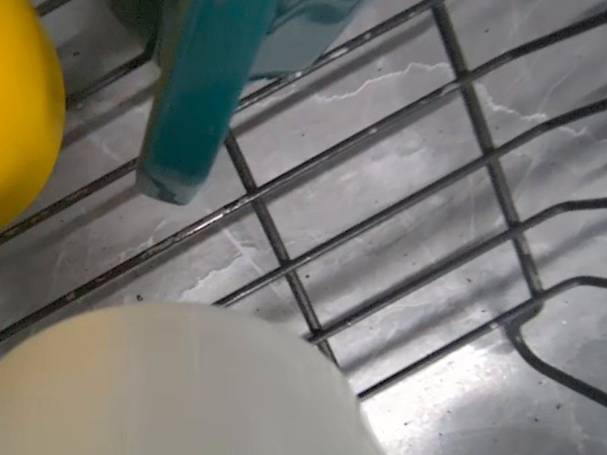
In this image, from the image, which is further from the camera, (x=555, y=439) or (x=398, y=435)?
(x=555, y=439)

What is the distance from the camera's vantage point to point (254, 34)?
84 millimetres

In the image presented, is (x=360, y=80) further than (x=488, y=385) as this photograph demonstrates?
No

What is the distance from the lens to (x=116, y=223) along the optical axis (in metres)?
0.17

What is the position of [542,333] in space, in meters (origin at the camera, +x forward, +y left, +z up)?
(0.227, -0.091, -0.041)

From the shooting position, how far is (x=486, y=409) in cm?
22.1

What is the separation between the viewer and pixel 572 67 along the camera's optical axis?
22.1 centimetres

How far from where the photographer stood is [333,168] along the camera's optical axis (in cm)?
19.4

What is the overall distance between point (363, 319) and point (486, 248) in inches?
2.09

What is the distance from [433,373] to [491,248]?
0.05 m

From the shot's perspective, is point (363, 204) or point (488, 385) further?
point (488, 385)

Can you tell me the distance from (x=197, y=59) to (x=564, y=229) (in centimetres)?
18.4

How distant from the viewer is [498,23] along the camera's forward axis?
21.1cm

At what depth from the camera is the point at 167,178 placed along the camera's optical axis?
0.10 meters

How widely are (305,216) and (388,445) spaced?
95 mm

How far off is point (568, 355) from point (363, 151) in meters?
0.12

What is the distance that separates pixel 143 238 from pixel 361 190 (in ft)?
0.27

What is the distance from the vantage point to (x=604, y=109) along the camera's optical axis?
22.6 cm

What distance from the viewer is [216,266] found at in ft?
0.60

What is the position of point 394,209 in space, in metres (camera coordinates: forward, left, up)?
(0.201, -0.031, 0.005)

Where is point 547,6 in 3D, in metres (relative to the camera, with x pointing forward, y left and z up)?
(0.217, -0.083, 0.073)
